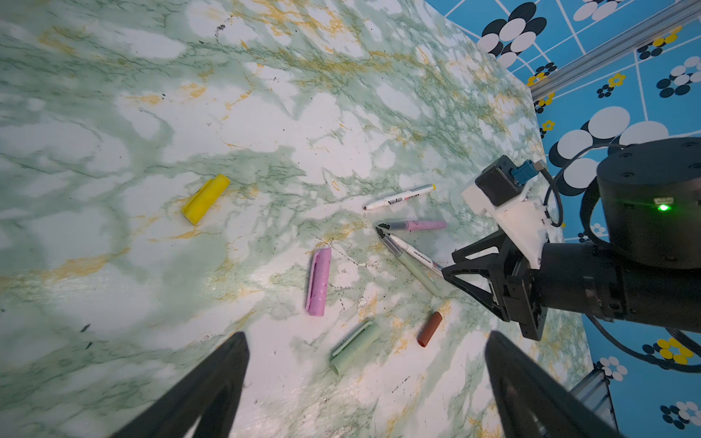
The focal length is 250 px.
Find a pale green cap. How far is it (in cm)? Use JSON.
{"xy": [355, 346], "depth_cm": 23.2}
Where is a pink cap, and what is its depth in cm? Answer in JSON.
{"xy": [318, 281], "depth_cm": 22.5}
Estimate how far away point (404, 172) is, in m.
0.336
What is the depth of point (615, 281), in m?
0.185
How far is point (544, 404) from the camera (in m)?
0.066
